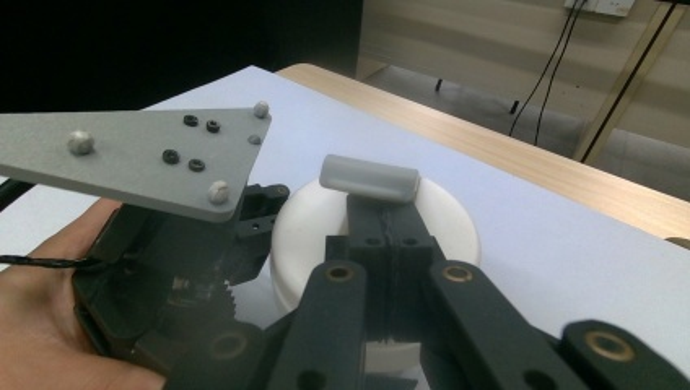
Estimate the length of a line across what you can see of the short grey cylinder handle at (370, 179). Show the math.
Physical span ≈ 2.6 cm
Edge pixels: (321, 171), (417, 188)
Span in the image = sqrt((417 - 321)^2 + (188 - 171)^2) = 97 px
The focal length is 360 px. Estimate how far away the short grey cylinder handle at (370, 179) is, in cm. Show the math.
Distance from the camera = focal length * physical span / span in the image = 360 * 2.6 / 97 = 9.6 cm
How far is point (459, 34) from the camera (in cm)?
133.2
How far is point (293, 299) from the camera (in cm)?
10.2
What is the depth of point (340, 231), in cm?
11.9
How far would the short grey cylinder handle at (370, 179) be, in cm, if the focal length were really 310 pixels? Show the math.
Distance from the camera = focal length * physical span / span in the image = 310 * 2.6 / 97 = 8.3 cm
